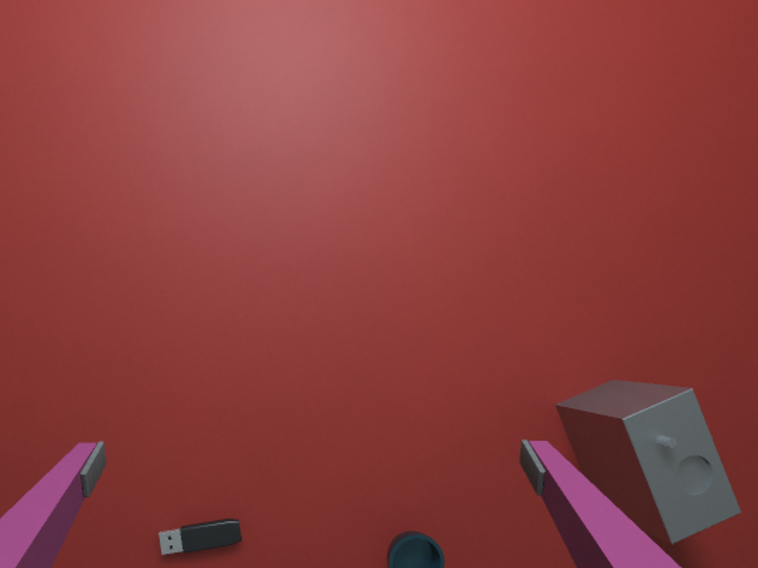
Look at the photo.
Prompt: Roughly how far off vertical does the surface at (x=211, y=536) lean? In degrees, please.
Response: 90°.

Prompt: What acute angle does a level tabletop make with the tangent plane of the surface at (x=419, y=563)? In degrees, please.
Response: 1°.

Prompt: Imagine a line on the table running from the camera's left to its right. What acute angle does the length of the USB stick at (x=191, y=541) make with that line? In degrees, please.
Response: 8°.

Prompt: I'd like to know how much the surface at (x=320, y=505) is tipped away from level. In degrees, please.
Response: 0°.

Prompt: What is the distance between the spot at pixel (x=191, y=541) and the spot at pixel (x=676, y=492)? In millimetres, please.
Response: 250mm.

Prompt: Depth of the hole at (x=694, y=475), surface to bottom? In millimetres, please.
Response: 3mm.

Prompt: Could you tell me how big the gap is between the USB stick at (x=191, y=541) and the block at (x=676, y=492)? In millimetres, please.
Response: 194mm.

